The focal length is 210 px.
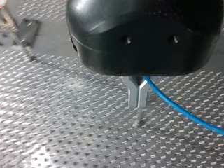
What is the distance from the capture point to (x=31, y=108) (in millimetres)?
481

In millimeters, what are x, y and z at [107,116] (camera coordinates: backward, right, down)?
(-468, -10, 72)

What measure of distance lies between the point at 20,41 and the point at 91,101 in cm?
20.9

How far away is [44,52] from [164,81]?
0.31m

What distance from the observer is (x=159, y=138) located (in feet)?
1.44

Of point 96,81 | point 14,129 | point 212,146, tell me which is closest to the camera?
point 212,146

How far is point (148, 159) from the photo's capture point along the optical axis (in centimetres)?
41.9

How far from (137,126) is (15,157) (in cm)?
25.4

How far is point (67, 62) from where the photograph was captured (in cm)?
54.3

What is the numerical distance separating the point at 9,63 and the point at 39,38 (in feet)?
0.33

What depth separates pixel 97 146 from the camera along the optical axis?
43.5 centimetres

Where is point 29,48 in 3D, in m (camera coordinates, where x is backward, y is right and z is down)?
(-0.565, -0.215, -0.091)

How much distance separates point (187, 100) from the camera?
0.48 m

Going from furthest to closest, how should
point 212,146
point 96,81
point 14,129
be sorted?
point 96,81, point 14,129, point 212,146

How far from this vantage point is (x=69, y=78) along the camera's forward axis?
1.703 feet

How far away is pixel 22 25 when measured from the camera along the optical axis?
60.1 cm

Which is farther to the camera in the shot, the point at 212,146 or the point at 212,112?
the point at 212,112

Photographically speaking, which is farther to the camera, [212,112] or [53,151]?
[212,112]

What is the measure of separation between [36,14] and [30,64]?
17.5 cm

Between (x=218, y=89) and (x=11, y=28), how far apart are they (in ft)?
1.56

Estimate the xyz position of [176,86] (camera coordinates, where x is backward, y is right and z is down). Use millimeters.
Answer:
(-504, 155, 6)

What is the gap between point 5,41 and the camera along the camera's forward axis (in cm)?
57.8
